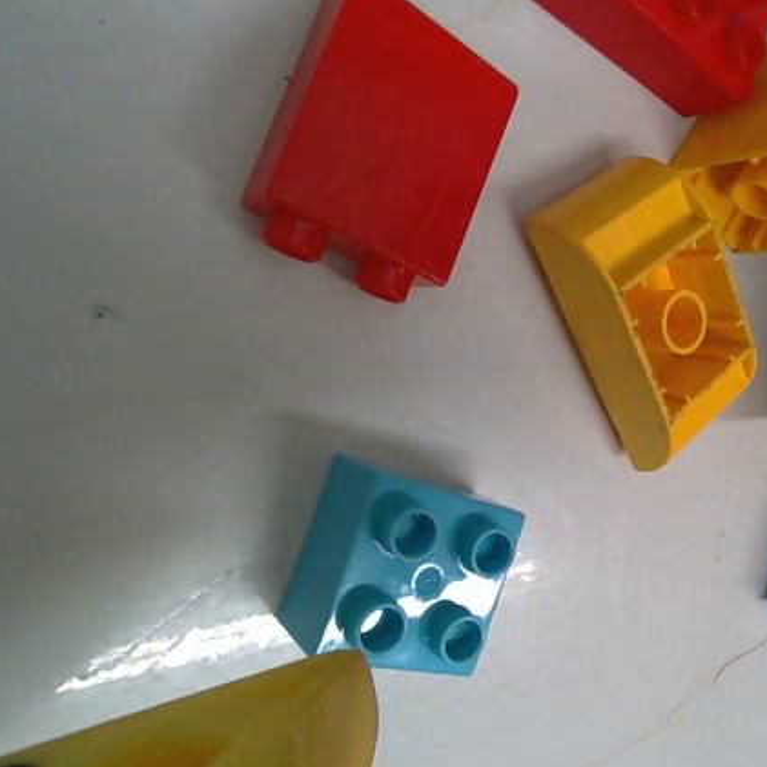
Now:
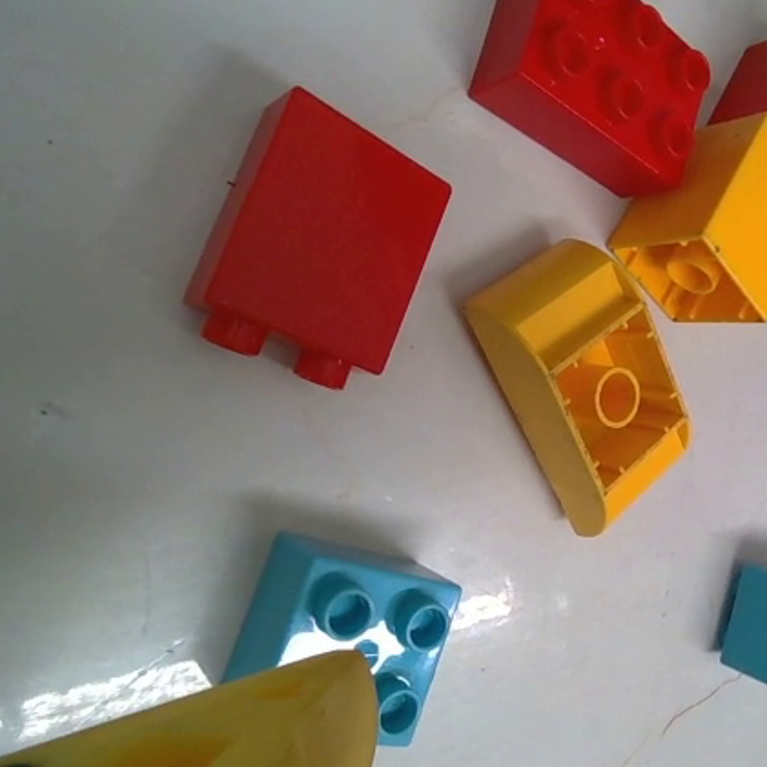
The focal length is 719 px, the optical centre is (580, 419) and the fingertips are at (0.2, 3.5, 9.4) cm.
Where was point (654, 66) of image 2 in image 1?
out of view
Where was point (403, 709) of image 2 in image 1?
[468, 636]
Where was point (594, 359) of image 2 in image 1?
[658, 283]
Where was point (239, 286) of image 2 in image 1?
[300, 183]
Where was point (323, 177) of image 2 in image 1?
[387, 68]
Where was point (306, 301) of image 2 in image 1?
[370, 202]
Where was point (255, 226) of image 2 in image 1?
[318, 118]
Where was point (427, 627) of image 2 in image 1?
[492, 553]
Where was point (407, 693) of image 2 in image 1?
[471, 620]
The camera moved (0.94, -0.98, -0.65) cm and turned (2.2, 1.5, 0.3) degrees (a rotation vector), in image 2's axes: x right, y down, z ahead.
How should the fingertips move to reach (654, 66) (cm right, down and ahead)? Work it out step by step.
Match in image 1: out of view, so can't triangulate
Depth by eye ≈ 15.7 cm
Right of the camera = (x - centre x) * depth / focal length = (654 - 580) * 15.7 / 719 = 1.6 cm
Down from the camera = (y - centre y) * depth / focal length = (66 - 419) * 15.7 / 719 = -7.7 cm
Offset = (right, down, depth) - fingertips = (1.6, -7.7, 15.7) - (0.2, 3.5, 9.4) = (1.4, -11.2, 6.3) cm
Between the fingers? no
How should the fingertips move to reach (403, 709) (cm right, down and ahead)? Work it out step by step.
Match in image 1: (468, 636)
Lens distortion: small
With the camera's turn undone = (468, 636) rotated by (-2.2, -1.5, -0.3) degrees = (448, 668)
Shift in x = 448 - 403 = 45 px
Pixels from centre = 448 - 580 = -132 px
Depth = (focal length * move right - pixels from centre * move ahead) / shift = (719 * 0.94 - (-132) * (-0.65)) / 45 = (675.86 - 85.8) / 45 = 590.06 / 45 = 13.1 cm
Right of the camera = (x - centre x) * depth / focal length = (403 - 580) * 13.1 / 719 = -3.2 cm
Down from the camera = (y - centre y) * depth / focal length = (709 - 419) * 13.1 / 719 = 5.3 cm
Offset = (right, down, depth) - fingertips = (-3.2, 5.3, 13.1) - (0.2, 3.5, 9.4) = (-3.4, 1.8, 3.7) cm
Between the fingers? no
